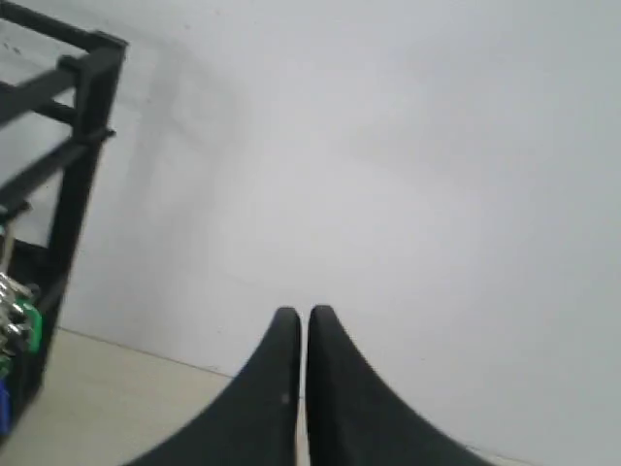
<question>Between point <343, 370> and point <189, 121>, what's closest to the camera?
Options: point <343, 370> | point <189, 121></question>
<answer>point <343, 370></answer>
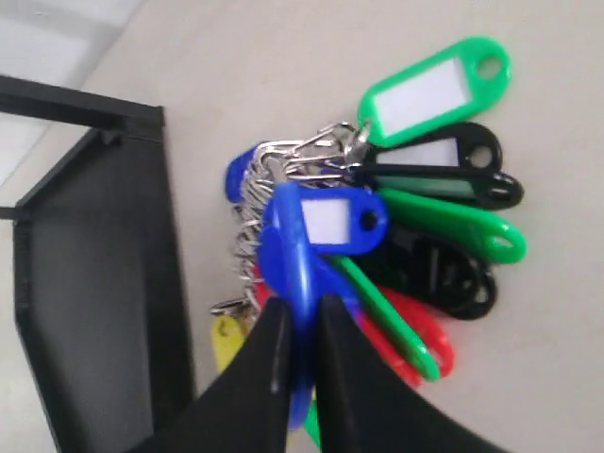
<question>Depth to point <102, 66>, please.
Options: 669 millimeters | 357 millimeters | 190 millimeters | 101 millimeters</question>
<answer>357 millimeters</answer>
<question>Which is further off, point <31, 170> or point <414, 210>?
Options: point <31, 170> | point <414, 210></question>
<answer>point <31, 170></answer>
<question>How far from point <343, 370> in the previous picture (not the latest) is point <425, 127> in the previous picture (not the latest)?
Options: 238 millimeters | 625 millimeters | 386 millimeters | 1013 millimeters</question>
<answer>386 millimeters</answer>
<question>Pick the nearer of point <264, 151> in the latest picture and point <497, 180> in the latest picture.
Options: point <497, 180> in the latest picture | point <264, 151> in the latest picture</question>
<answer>point <497, 180> in the latest picture</answer>
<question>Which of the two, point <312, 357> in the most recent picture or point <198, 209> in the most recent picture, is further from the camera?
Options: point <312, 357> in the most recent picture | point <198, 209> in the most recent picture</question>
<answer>point <198, 209> in the most recent picture</answer>
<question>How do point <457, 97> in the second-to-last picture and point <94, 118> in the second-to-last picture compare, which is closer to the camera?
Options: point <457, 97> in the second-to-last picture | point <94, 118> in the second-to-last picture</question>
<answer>point <94, 118> in the second-to-last picture</answer>
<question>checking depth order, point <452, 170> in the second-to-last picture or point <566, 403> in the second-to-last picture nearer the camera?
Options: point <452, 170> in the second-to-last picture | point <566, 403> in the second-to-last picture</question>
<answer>point <452, 170> in the second-to-last picture</answer>
